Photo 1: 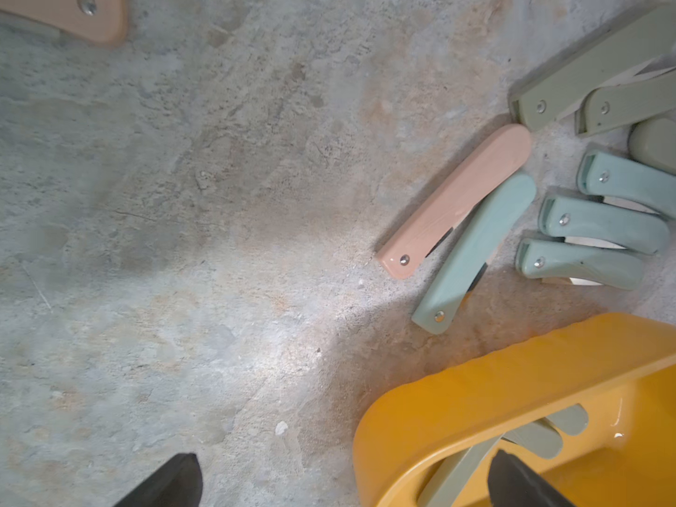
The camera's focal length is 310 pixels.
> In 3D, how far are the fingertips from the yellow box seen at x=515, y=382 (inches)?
4.3 in
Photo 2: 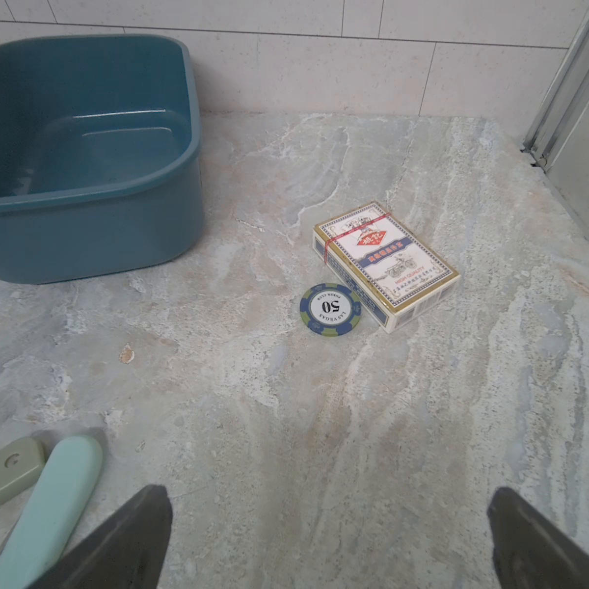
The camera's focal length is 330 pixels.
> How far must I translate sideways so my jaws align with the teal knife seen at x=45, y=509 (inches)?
4.8 in left
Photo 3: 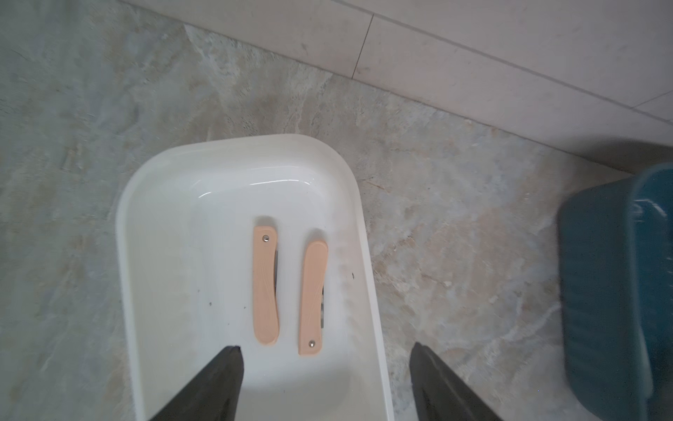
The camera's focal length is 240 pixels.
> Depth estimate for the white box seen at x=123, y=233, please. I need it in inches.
5.8 in
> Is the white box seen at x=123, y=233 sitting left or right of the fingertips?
left
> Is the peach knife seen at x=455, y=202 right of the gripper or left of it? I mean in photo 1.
right
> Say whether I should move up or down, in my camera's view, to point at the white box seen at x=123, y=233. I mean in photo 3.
up
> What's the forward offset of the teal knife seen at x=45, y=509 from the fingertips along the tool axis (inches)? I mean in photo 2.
1.1 in
